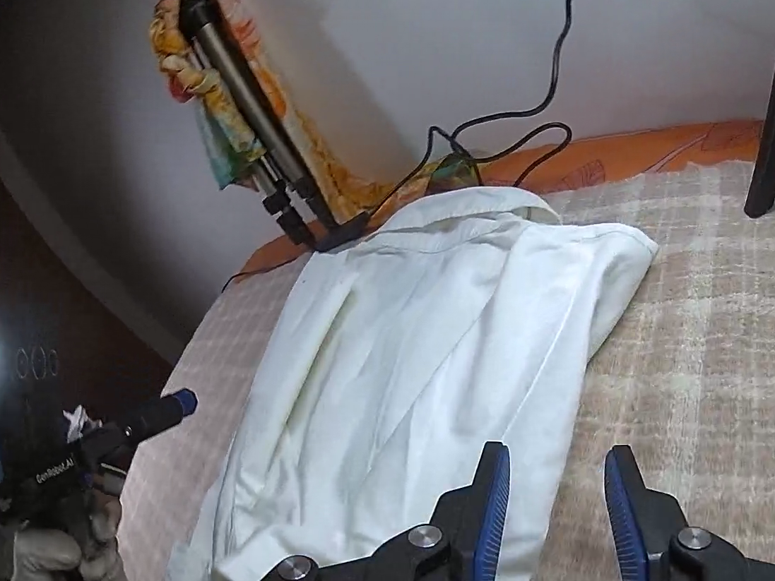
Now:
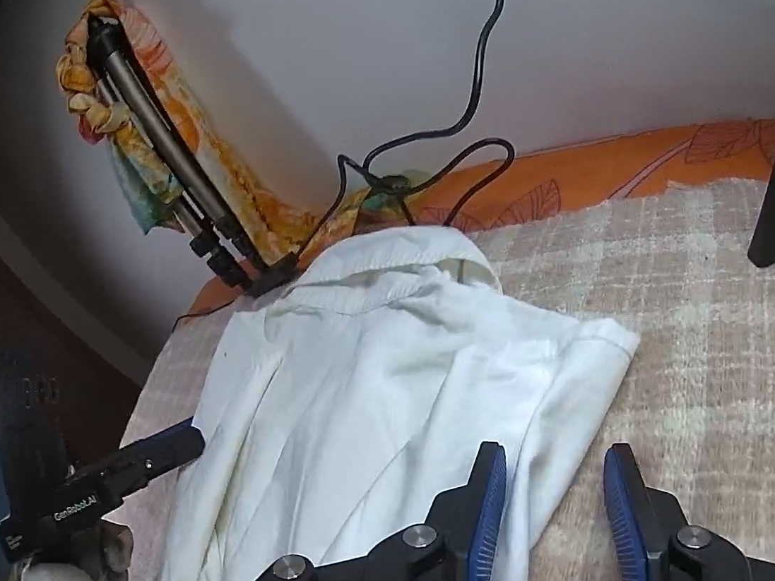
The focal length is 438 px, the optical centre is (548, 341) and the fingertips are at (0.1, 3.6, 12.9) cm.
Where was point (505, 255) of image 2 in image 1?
[563, 209]
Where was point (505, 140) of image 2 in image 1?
[565, 125]
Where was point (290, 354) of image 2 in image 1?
[373, 281]
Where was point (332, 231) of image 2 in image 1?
[402, 196]
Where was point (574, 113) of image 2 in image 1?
[617, 110]
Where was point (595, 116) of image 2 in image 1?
[634, 115]
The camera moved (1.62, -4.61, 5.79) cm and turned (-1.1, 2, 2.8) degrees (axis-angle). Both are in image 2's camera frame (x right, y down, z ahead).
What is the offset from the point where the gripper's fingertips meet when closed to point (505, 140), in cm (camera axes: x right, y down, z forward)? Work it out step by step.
In image 1: (565, 125)
Lens distortion: too large to triangulate
Depth by eye ≈ 26.0 cm
Right of the camera ≈ -2.8 cm
Down from the camera ≈ -12.9 cm
From the fingertips = (right, down, depth) - fingertips = (-2.8, -12.9, 26.0) - (0.1, 3.6, 12.9) = (-2.9, -16.5, 13.1) cm
Between the fingers? no
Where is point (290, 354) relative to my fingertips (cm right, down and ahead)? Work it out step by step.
In image 1: (373, 281)
Lens distortion: too large to triangulate
Depth by eye ≈ 21.4 cm
Right of the camera ≈ -14.5 cm
Down from the camera ≈ 0.7 cm
From the fingertips = (right, down, depth) - fingertips = (-14.5, 0.7, 21.4) - (0.1, 3.6, 12.9) = (-14.6, -2.9, 8.5) cm
Between the fingers? no
